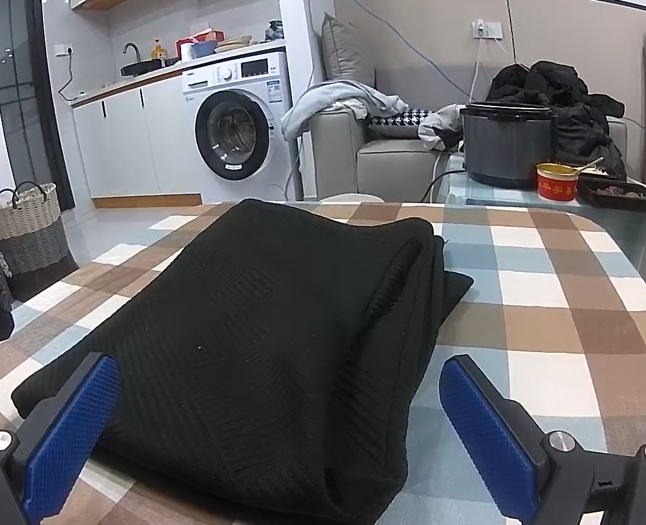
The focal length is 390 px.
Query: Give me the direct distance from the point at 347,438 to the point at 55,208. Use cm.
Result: 175 cm
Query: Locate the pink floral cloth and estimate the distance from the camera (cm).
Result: can't see any pink floral cloth
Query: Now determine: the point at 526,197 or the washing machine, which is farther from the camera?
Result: the washing machine
